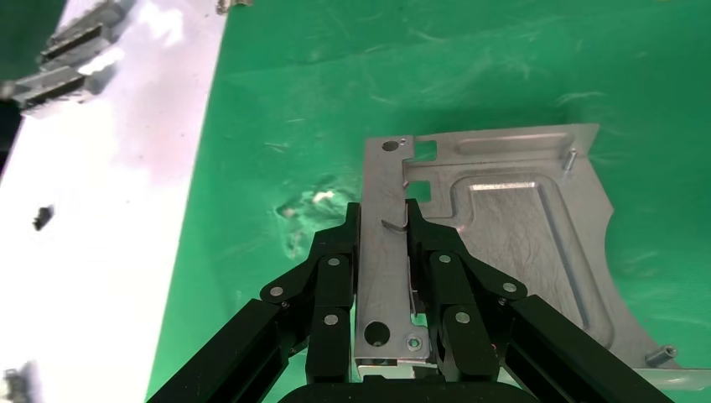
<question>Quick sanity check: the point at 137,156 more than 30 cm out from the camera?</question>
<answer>yes</answer>
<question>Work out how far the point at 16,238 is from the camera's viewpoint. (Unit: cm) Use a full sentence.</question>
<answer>In camera coordinates, the point at 16,238 has a depth of 51.3 cm.</answer>
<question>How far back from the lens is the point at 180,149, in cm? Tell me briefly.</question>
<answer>The point at 180,149 sits 44.7 cm from the camera.</answer>
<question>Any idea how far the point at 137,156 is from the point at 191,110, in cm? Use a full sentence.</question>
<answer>Measured in 3D, the distance from the point at 137,156 to the point at 191,110 is 9.3 cm.</answer>
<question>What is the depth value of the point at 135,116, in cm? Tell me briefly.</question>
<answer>The scene depth at the point at 135,116 is 49.2 cm.</answer>
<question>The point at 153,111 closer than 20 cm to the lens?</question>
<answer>no</answer>
